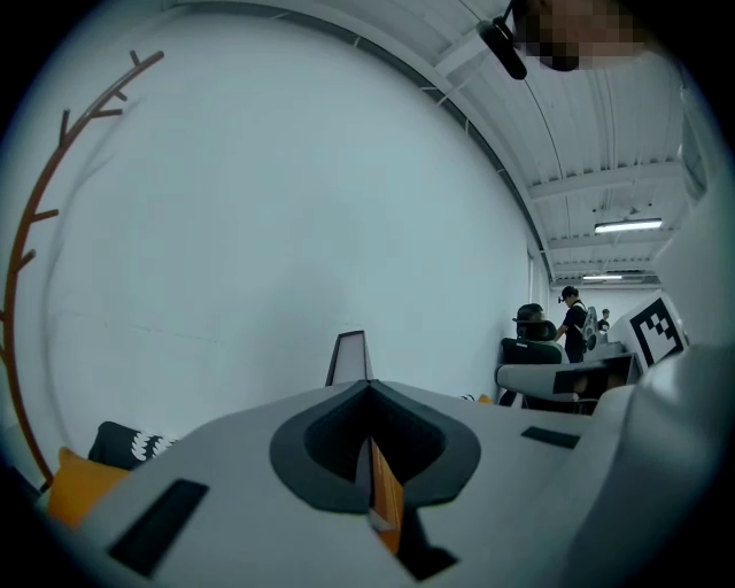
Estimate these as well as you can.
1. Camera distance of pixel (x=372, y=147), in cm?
Approximately 53.1 cm.
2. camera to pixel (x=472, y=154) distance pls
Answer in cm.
Approximately 100.5 cm.
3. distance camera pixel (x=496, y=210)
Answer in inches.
Approximately 45.4 in.
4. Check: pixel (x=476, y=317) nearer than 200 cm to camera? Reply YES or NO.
YES.
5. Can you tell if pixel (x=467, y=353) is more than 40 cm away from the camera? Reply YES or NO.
YES.
